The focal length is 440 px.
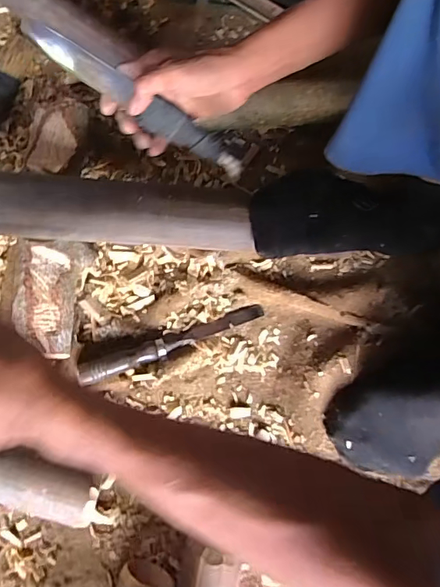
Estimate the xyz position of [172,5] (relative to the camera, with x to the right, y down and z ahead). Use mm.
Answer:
(-72, -454, 614)

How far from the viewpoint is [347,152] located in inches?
15.06

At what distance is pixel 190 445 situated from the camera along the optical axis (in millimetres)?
331

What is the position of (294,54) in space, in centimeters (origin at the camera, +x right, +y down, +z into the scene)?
(7.2, -22.9, 39.7)

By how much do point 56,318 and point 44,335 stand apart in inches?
0.91

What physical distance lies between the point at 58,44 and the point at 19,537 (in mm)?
540

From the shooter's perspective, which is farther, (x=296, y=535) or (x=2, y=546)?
(x=2, y=546)

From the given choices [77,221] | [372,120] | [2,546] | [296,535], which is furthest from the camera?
[2,546]

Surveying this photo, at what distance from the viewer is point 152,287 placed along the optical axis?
580mm

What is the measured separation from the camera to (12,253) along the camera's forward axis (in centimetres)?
53.5

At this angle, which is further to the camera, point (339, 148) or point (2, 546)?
point (2, 546)

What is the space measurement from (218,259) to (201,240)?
0.078 meters

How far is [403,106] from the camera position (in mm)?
334

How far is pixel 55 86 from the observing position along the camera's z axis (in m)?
0.576

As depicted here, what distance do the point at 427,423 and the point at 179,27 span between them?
0.616 meters

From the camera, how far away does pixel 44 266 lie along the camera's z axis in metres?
0.500

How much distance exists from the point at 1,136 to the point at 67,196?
0.203 meters

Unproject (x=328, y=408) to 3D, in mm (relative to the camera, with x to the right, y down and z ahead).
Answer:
(124, 128, 605)

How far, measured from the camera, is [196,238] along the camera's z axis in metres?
0.510

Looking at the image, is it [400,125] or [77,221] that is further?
[77,221]

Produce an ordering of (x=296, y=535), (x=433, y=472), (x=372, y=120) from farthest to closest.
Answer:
(x=433, y=472) → (x=372, y=120) → (x=296, y=535)

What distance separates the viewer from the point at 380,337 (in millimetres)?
619

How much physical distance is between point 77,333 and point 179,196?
21.3cm
